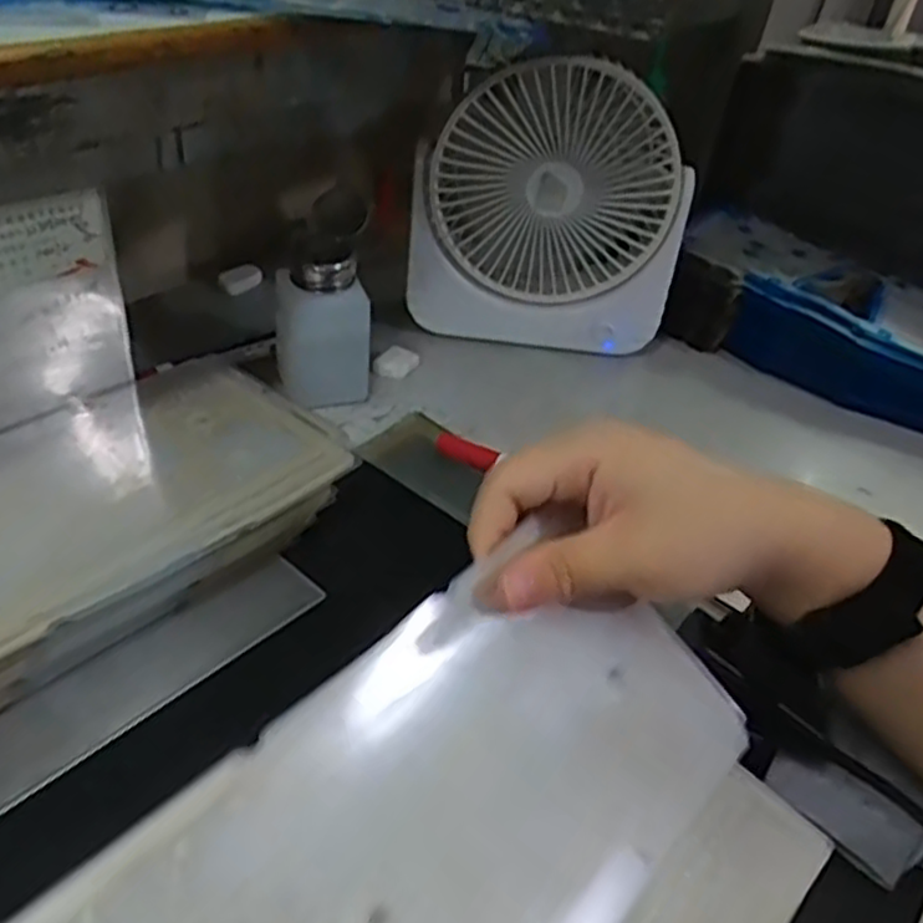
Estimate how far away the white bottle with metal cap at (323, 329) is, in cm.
52.6
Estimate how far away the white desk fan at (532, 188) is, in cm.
57.6
